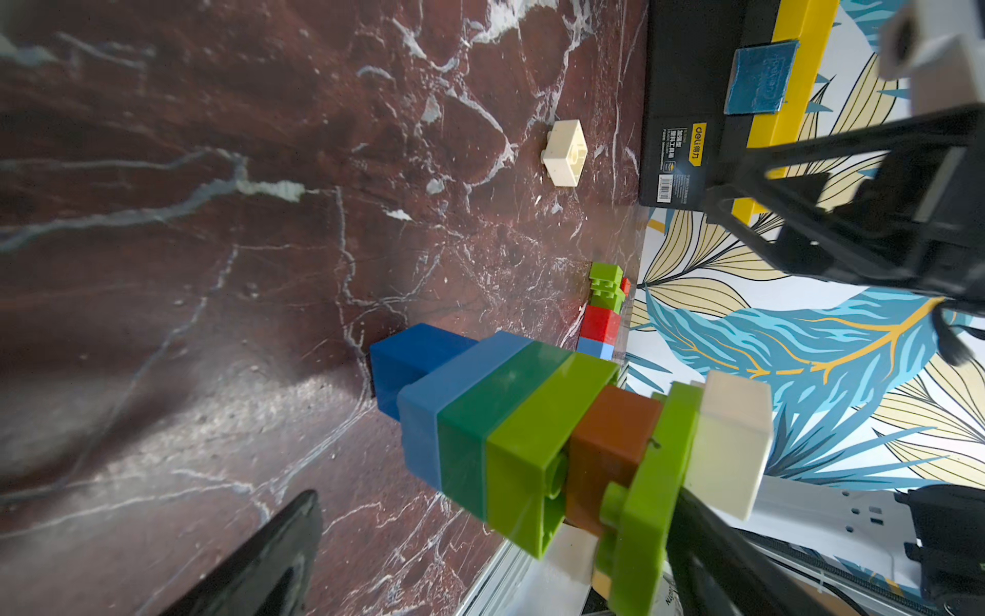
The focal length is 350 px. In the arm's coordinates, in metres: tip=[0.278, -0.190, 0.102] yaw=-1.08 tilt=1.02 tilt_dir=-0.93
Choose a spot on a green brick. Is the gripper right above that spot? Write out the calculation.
Green brick: at (473, 416)
Where the gripper would land: (492, 502)
Offset right in the picture ≈ 0.011 m (measured in the arm's xy plane; from this camera angle, the point appears left of the landing spot)
Offset up in the picture ≈ 0.014 m
Picture right, in the arm's axes = (cos(yaw), sin(yaw)) = (cos(-1.08), sin(-1.08)) = (0.471, -0.882)
Picture up, in the arm's axes = (-sin(yaw), cos(yaw)) = (0.882, 0.471)
Move = offset right × picture right + offset up × picture up = 0.011 × (0.471, -0.882) + 0.014 × (0.882, 0.471) = (0.018, -0.003) m
Target = tip + move = (0.278, -0.190) + (0.018, -0.003) = (0.296, -0.193) m
Length of the move = √(0.018² + (-0.003)²) = 0.018 m
Lined up (within 0.02 m)? 0.018 < 0.02, so yes
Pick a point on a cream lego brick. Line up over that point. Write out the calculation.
Cream lego brick: at (566, 152)
Where the gripper would land: (492, 502)
Offset right in the picture ≈ 0.198 m
Offset up in the picture ≈ 0.094 m
Picture right, in the arm's axes = (cos(yaw), sin(yaw)) = (cos(-1.08), sin(-1.08)) = (0.471, -0.882)
Picture up, in the arm's axes = (-sin(yaw), cos(yaw)) = (0.882, 0.471)
Move = offset right × picture right + offset up × picture up = 0.198 × (0.471, -0.882) + 0.094 × (0.882, 0.471) = (0.176, -0.130) m
Target = tip + move = (0.278, -0.190) + (0.176, -0.130) = (0.454, -0.320) m
Length of the move = √(0.176² + (-0.130)²) = 0.219 m
Lined up to begin with (within 0.02 m)? 0.219 ≥ 0.02, so no
